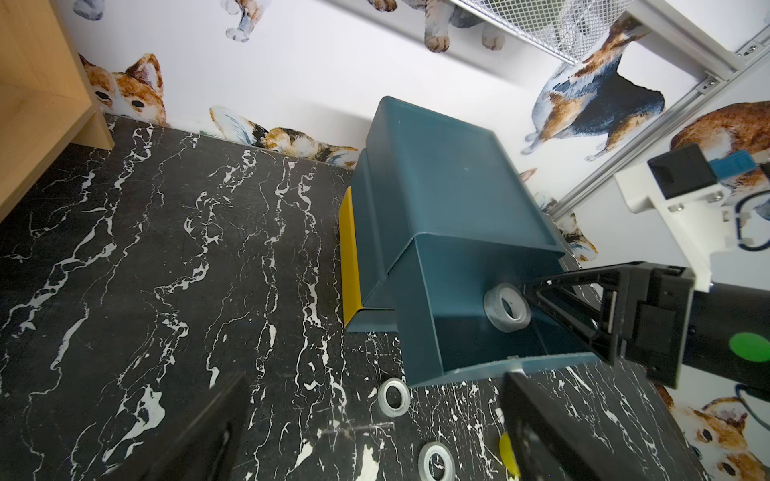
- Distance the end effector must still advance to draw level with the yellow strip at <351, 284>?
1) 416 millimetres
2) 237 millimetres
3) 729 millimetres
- 2)
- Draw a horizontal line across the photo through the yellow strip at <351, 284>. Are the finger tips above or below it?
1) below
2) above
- 1)
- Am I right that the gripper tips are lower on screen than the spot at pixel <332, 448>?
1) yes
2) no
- 2)
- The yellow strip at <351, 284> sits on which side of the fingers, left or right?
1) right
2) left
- 2)
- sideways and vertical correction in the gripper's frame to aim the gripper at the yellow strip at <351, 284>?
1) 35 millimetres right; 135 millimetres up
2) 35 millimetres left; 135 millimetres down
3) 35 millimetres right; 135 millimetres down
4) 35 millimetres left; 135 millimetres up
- 2)
